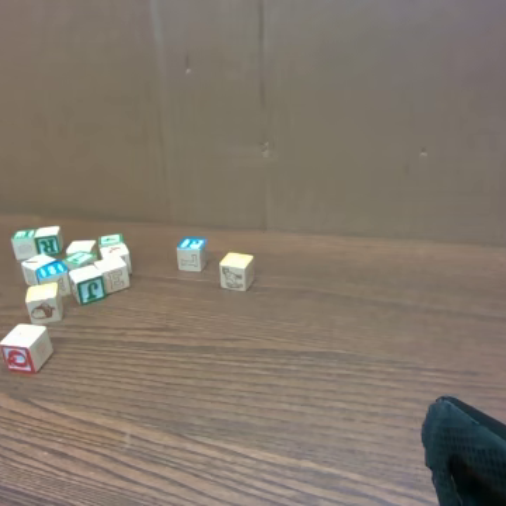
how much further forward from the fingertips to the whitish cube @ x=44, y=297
32.7 cm from the fingertips.

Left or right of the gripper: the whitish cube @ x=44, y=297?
Should be left.

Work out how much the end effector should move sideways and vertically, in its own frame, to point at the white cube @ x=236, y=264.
To center the white cube @ x=236, y=264 on the tool axis, the gripper moves 3.0 cm to the right and 14.7 cm down.

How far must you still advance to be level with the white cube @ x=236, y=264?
About 37.0 cm.

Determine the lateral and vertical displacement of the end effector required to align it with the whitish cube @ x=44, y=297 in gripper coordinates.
You'd move 16.7 cm to the left and 16.2 cm down.

